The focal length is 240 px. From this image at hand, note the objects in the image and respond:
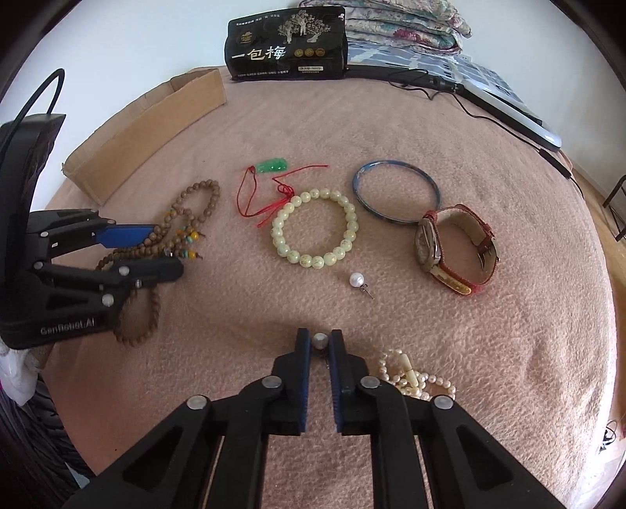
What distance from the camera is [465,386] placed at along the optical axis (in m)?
0.103

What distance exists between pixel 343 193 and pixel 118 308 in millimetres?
166

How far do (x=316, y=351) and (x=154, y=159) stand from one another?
0.295 m

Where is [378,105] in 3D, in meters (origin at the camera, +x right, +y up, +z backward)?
(0.083, 0.216, -0.251)

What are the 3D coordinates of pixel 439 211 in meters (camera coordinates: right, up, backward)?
(0.081, 0.039, -0.137)

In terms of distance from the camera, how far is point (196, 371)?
0.383 feet

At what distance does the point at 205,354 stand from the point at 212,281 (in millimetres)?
46

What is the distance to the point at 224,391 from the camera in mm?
111

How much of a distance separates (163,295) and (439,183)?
0.230 meters

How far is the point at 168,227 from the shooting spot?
168 mm

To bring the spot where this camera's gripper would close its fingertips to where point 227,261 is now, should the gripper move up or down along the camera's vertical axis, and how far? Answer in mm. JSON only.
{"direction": "up", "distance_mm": 43}

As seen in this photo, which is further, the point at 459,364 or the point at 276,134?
the point at 276,134

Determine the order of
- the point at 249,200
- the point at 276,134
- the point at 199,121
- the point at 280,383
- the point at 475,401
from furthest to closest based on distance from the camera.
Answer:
1. the point at 199,121
2. the point at 276,134
3. the point at 249,200
4. the point at 475,401
5. the point at 280,383

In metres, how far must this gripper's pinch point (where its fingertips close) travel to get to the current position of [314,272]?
0.039

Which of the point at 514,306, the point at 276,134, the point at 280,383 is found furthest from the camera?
the point at 276,134

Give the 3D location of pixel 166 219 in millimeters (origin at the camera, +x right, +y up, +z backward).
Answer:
(-123, 43, -170)

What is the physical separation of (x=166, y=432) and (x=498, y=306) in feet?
0.593

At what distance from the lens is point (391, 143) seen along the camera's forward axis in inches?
7.98

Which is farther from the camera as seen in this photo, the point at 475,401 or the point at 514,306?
the point at 514,306

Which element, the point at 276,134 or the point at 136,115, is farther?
the point at 136,115

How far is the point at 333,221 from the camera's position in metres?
0.159

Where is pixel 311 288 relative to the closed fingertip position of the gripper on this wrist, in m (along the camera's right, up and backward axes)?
(-0.003, 0.027, -0.008)

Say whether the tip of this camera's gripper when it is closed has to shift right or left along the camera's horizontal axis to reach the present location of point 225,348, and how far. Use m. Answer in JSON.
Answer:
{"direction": "left", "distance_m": 0.050}

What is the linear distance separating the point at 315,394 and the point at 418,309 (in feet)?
0.241

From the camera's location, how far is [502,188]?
17.1 centimetres

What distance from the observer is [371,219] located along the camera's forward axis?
0.159 metres

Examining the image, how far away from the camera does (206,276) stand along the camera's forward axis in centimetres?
14.5
